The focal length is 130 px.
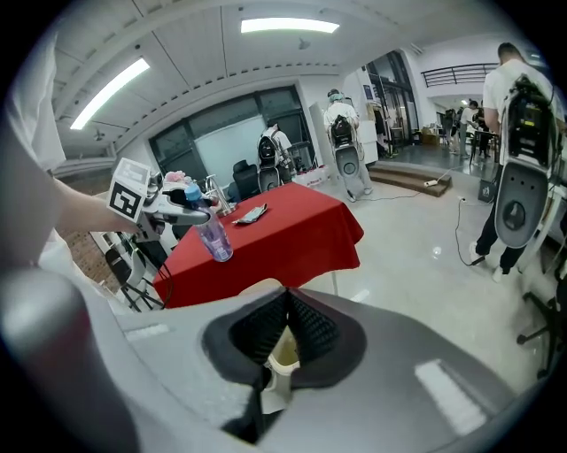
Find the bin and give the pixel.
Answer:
(282,356)

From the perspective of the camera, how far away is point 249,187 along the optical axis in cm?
223.1

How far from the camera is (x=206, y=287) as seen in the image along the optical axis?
1.342ft

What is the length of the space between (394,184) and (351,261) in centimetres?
247.7

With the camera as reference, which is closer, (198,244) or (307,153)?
(198,244)

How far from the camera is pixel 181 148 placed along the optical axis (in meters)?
2.263

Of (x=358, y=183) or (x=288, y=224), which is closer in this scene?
(x=288, y=224)

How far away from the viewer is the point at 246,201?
0.897m

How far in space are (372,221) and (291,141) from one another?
262.2cm

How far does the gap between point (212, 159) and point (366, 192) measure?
3194 millimetres

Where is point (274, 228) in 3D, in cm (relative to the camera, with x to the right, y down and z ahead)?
(-4.2, 1.5, 44.0)

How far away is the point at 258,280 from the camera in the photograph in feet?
1.498

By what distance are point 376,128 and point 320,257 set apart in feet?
13.360

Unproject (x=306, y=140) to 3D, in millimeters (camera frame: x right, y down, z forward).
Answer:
(498, -2082, 2990)

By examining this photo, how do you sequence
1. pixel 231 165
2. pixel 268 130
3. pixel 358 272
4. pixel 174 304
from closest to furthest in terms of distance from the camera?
1. pixel 174 304
2. pixel 358 272
3. pixel 268 130
4. pixel 231 165

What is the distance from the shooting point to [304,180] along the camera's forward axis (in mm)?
2864

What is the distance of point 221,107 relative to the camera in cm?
222.8

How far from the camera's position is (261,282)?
460 millimetres
